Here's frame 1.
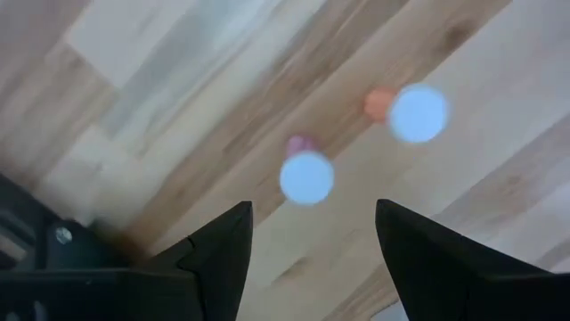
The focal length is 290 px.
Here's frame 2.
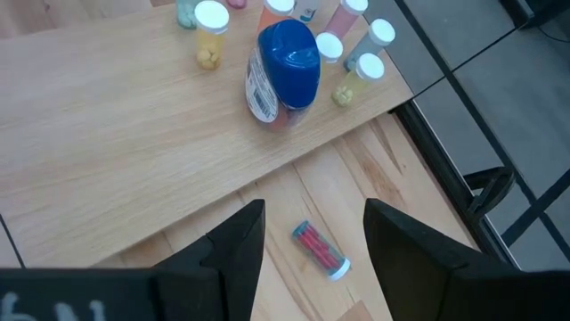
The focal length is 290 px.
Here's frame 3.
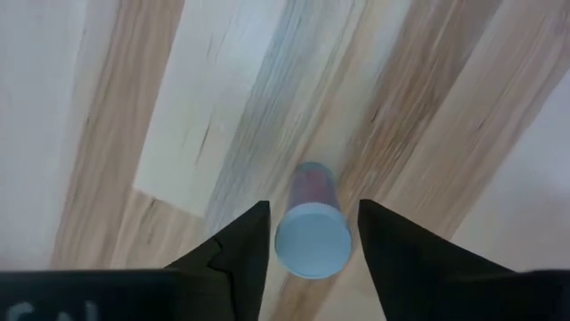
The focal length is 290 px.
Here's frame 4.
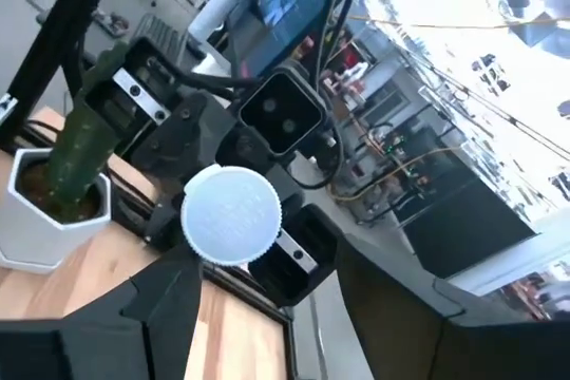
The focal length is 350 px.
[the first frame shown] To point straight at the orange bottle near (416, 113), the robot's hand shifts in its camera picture up.
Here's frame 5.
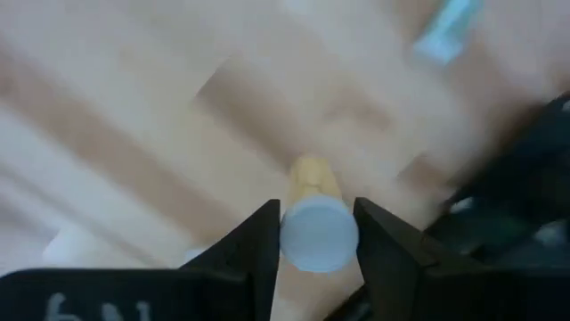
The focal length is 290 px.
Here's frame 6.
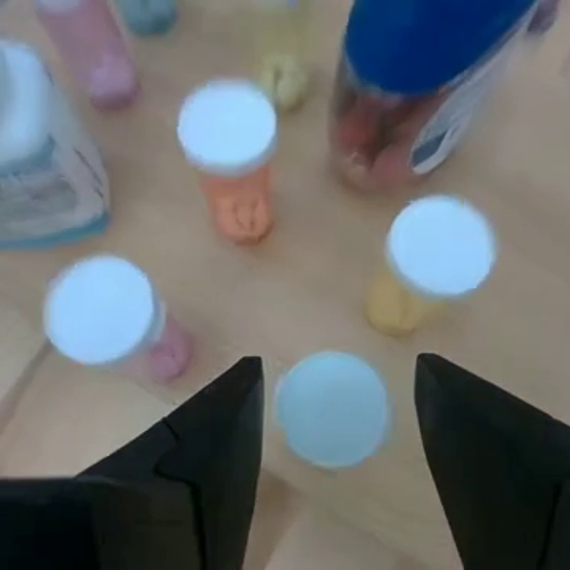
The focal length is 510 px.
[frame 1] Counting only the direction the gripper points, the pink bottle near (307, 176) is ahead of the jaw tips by three centimetres.
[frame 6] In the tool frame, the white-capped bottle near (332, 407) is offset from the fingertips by zero centimetres left, one centimetre down and zero centimetres forward.
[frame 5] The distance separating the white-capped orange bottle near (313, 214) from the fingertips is two centimetres.
